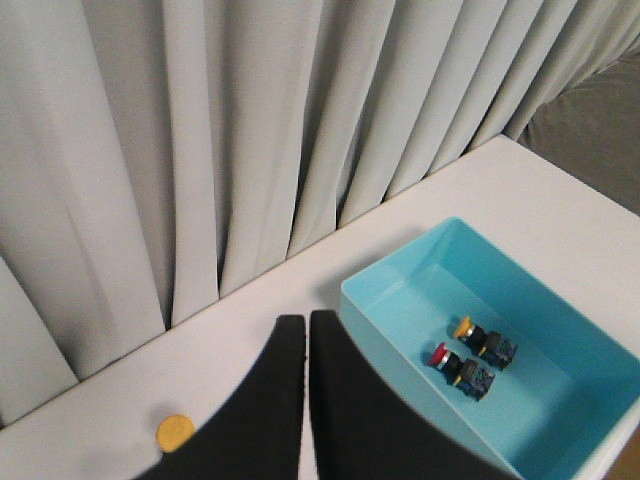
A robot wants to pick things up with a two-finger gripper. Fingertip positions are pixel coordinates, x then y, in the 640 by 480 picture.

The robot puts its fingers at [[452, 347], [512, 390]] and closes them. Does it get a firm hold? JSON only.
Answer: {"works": false, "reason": "slips"}

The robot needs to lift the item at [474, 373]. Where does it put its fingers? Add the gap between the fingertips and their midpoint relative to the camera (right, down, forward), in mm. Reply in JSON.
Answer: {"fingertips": [[424, 362], [491, 393]], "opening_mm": 90, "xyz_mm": [181, 211, 651]}

